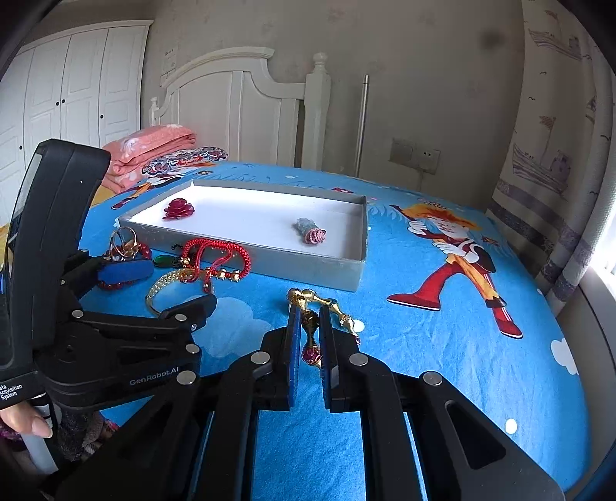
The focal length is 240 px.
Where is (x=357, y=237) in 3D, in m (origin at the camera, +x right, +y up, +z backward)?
(0.055, 0.020, -0.272)

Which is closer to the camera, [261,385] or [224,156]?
[261,385]

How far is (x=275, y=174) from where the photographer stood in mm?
511

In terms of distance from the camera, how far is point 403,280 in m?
0.221

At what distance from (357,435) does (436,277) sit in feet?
0.607

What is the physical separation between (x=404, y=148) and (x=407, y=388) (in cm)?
84.5

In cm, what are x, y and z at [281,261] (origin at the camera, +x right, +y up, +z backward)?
(-2.4, -0.5, -19.8)

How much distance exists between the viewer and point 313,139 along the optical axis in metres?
0.828

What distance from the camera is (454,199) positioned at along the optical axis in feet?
2.338

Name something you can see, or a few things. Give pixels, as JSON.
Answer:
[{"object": "gold beaded bracelet", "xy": [312, 324]}]

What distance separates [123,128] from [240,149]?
1591 mm

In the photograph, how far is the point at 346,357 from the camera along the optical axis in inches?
3.00

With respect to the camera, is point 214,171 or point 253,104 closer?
point 214,171

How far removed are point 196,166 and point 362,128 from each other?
535mm

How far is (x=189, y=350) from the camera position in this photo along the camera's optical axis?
9.8 cm

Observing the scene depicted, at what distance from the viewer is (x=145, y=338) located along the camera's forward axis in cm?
9.1

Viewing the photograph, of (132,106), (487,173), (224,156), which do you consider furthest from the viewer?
(132,106)

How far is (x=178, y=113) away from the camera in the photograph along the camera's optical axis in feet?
3.890
